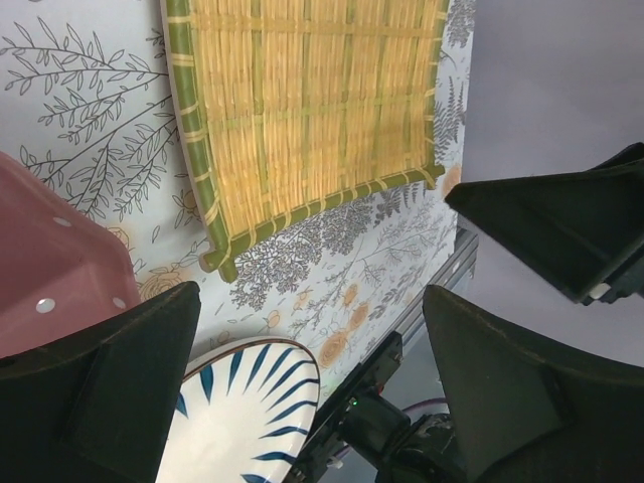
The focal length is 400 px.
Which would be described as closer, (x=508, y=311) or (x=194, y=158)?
(x=194, y=158)

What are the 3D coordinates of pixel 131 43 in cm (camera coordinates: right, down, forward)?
(-7.0, -7.7, 14.9)

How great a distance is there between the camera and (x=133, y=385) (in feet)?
0.319

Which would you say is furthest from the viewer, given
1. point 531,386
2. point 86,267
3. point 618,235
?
point 618,235

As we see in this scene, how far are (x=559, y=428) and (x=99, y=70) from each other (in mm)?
173

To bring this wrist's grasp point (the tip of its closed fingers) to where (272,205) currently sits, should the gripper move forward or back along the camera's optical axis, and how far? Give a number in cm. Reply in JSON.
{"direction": "forward", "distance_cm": 7.0}

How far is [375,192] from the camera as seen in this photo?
288mm

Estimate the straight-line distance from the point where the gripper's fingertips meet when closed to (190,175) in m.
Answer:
0.076

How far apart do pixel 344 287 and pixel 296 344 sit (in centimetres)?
8.0

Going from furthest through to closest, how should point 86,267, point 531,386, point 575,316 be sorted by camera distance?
point 575,316
point 86,267
point 531,386

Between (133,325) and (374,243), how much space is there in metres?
0.268

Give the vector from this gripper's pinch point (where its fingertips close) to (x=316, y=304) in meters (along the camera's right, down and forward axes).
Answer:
(0.003, 0.029, 0.166)

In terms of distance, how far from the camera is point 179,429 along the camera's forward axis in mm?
240

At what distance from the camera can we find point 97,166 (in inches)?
6.16

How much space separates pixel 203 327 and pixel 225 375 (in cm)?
4.0

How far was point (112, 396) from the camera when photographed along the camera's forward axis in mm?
87

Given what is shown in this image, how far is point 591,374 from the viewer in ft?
0.217

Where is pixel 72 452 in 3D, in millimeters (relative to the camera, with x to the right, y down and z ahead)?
(-45, 39, 74)

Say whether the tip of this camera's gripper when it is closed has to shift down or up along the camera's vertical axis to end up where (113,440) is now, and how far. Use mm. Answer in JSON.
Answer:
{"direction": "down", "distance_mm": 26}

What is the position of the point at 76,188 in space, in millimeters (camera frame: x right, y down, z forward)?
(-94, -22, 154)

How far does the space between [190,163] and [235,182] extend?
0.029m

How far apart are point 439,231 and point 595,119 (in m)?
0.179

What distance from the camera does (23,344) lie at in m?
0.152

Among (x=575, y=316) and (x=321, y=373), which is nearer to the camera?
(x=321, y=373)

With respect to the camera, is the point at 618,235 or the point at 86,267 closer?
the point at 86,267

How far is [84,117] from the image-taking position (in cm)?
14.6

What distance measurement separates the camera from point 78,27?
0.135 m
